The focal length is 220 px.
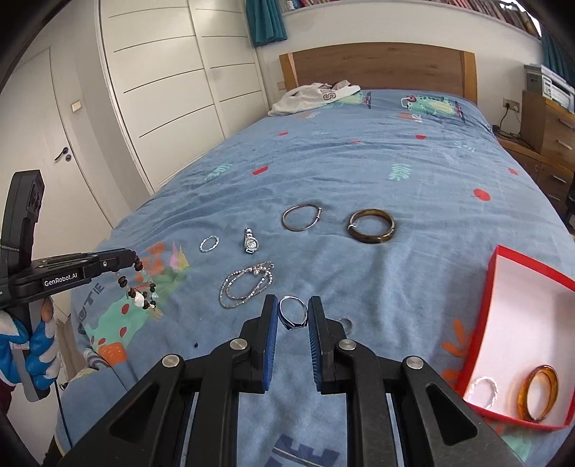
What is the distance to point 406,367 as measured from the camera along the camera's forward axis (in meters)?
0.06

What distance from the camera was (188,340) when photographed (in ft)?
0.83

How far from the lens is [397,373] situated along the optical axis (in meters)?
0.06

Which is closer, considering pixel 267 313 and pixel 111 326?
pixel 267 313

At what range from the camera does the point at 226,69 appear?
1.26 meters

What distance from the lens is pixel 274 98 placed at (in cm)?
177.7

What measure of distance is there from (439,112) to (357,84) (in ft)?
2.46

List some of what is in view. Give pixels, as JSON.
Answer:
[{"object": "silver ring", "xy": [293, 311]}, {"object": "silver chain necklace", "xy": [247, 284]}, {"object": "thin silver bangle", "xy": [300, 216]}, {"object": "red box", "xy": [494, 309]}, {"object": "amber bangle", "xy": [537, 392]}, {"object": "dark brown bangle", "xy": [372, 226]}]

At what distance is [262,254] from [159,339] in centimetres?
20.8

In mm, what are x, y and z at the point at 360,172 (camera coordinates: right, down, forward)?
(153, -164, 465)

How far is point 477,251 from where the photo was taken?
24.5 centimetres

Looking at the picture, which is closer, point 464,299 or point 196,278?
point 464,299

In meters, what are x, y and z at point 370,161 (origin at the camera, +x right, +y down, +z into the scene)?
(0.195, -0.211, 0.506)

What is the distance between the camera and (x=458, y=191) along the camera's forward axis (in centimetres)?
35.8

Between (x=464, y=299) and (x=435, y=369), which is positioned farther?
(x=464, y=299)

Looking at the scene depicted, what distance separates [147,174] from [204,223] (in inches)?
36.55

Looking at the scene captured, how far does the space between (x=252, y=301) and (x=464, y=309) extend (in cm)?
26.8

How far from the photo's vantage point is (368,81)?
1.25 m
